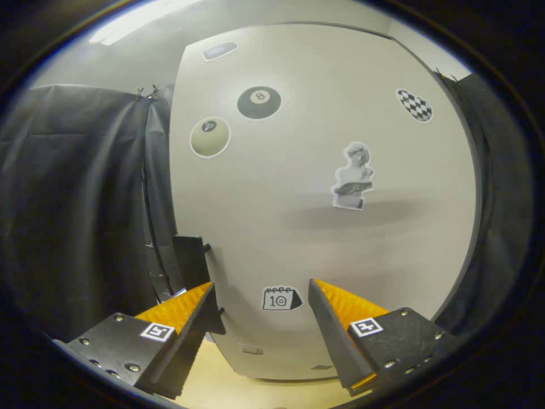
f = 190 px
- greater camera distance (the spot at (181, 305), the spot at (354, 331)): The spot at (181, 305)
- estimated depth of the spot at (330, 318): 0.090 m
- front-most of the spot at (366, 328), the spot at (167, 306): The spot at (366, 328)
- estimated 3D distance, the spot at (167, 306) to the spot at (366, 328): 0.121 m
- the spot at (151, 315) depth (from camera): 0.075 m
